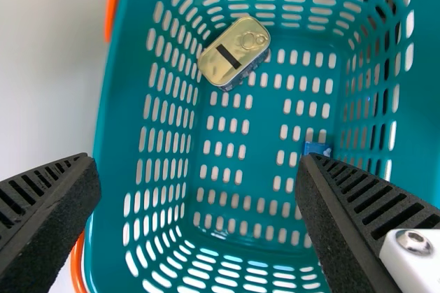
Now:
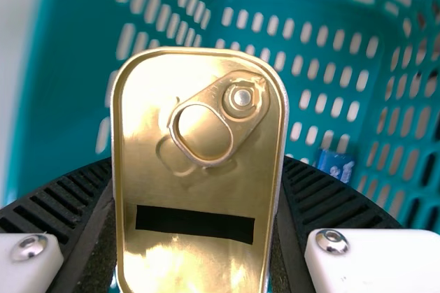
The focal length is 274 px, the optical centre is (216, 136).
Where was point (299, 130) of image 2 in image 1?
[286, 131]
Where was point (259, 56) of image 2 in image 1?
[248, 79]
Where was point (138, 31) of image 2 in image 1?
[160, 67]
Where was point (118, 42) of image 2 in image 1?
[149, 75]
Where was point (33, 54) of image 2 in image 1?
[107, 84]
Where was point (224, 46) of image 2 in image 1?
hidden
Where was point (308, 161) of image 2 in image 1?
[296, 154]
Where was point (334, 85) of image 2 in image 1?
[308, 92]
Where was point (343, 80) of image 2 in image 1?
[314, 88]
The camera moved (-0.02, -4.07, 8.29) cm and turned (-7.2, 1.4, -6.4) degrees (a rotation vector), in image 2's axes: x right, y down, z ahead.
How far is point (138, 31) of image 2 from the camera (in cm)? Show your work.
In image 1: (160, 67)
Lens distortion: small
Without the rotation = (160, 67) rotated by (7.2, -1.4, 6.4) degrees = (161, 22)
Parallax in x = 161 − 138 = 23 px
Pixels from centre = 161 − 216 = -55 px
Depth = (focal length × move right − pixels from centre × move ahead) / parallax = (274 × (-0.02) − (-55) × 8.29) / 23 = (-5.48 − (-455.95)) / 23 = 450.47 / 23 = 19.6 cm
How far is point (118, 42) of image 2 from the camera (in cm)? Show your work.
In image 1: (149, 75)
Lens distortion: small
Without the rotation = (149, 75) rotated by (7.2, -1.4, 6.4) degrees = (149, 29)
Parallax in x = 149 − 118 = 31 px
Pixels from centre = 149 − 216 = -67 px
Depth = (focal length × move right − pixels from centre × move ahead) / parallax = (274 × (-0.02) − (-67) × 8.29) / 31 = (-5.48 − (-555.43)) / 31 = 549.95 / 31 = 17.7 cm
